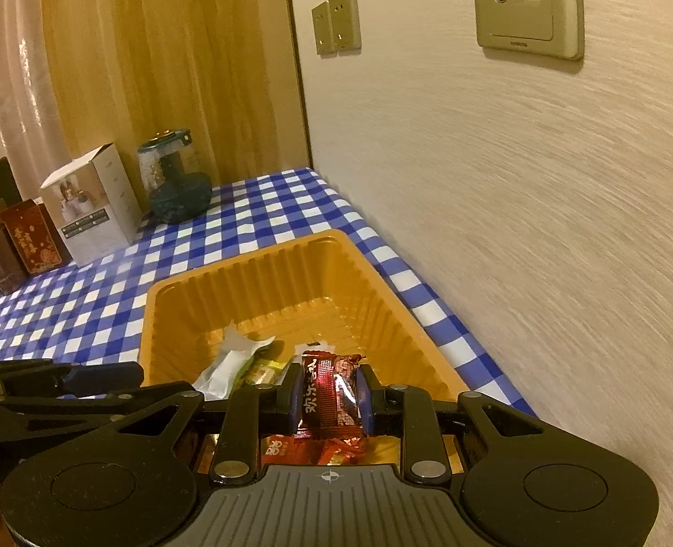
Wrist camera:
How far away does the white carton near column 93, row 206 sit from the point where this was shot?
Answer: Around 477 millimeters.
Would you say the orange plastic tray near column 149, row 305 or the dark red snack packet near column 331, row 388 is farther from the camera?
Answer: It would be the orange plastic tray.
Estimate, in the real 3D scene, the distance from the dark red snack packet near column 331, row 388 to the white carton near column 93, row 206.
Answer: They're about 579 millimeters apart.
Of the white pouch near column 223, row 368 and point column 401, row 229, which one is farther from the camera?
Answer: Point column 401, row 229 is the more distant one.
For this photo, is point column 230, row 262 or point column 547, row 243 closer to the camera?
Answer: Point column 547, row 243.
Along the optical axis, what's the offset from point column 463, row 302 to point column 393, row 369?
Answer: Depth difference is -57 millimeters.
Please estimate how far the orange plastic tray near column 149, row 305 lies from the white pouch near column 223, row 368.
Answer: Around 105 millimeters.
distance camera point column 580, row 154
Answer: It's about 145 millimeters away.
